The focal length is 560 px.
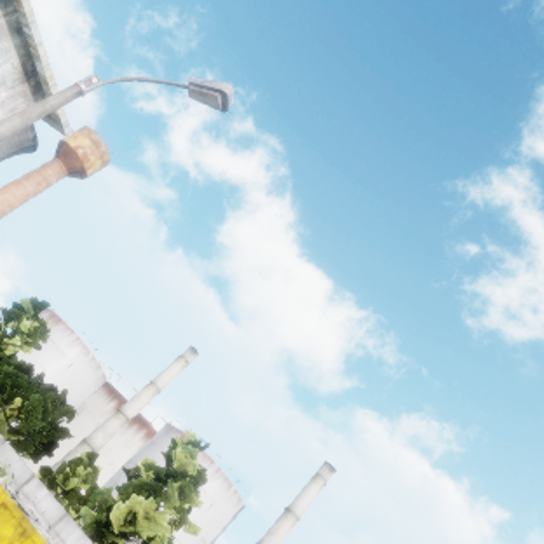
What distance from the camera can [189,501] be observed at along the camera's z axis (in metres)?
31.1

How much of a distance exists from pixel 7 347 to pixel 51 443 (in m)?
7.35

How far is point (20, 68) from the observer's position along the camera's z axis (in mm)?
13750

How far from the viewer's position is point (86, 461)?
4122cm

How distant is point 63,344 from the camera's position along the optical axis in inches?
2750

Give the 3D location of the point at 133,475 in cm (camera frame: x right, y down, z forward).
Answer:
(-787, 1132, 3150)

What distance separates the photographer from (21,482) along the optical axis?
29575 mm

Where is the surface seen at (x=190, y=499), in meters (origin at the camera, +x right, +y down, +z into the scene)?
(-4.55, 12.43, 31.03)

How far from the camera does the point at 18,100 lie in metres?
14.2

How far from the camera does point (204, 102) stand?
1021 cm

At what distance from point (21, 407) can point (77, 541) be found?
9.72 metres

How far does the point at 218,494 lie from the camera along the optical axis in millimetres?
60300

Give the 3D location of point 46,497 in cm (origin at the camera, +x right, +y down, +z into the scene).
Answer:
(-1185, 1170, 2911)

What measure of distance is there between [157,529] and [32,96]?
2212cm

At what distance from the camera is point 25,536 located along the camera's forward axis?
21114 mm

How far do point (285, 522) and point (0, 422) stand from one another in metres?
32.9

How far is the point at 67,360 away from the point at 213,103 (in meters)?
66.0
